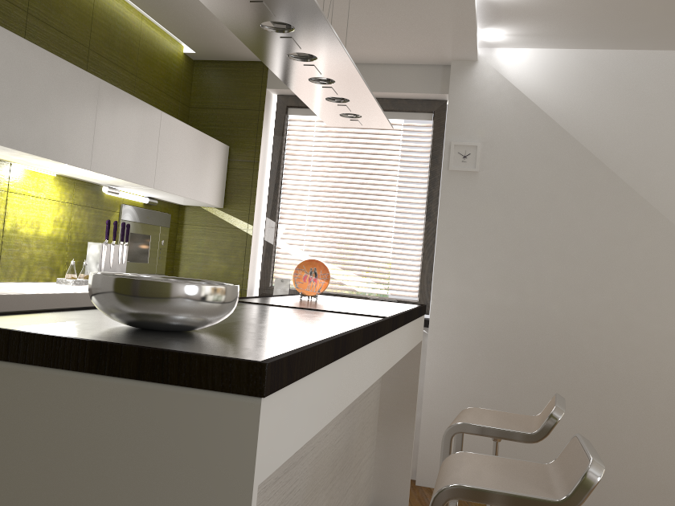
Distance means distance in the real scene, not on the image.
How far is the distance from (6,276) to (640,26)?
3.52 m

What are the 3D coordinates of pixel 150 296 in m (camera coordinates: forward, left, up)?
(1.34, 0.35, -0.08)

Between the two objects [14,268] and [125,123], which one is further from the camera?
[125,123]

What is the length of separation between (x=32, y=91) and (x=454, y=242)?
8.66 ft

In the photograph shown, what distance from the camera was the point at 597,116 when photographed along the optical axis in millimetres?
4326

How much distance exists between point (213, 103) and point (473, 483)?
3641mm

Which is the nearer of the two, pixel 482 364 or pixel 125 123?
pixel 125 123

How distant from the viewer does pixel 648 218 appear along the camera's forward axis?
425 centimetres

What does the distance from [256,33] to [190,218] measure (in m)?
2.93

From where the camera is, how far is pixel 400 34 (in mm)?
4091

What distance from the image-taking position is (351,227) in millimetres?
4918

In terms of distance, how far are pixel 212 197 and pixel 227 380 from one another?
3.68 meters

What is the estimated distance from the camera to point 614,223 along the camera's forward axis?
4284 millimetres

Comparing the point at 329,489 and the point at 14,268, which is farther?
the point at 14,268

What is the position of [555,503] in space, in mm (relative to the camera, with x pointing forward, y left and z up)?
(1889, -565, -649)

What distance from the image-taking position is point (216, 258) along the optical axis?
4902 mm

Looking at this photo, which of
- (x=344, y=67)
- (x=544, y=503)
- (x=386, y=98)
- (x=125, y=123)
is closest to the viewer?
(x=544, y=503)

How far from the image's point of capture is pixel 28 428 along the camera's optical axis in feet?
3.87

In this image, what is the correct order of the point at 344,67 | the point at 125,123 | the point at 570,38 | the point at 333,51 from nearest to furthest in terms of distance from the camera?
1. the point at 333,51
2. the point at 344,67
3. the point at 125,123
4. the point at 570,38

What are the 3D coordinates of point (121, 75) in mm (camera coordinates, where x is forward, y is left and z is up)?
(4053, 1248, 1024)

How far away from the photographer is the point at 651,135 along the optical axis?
4.26m

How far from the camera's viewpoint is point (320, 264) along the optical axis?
11.3 ft

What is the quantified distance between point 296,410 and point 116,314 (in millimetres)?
397
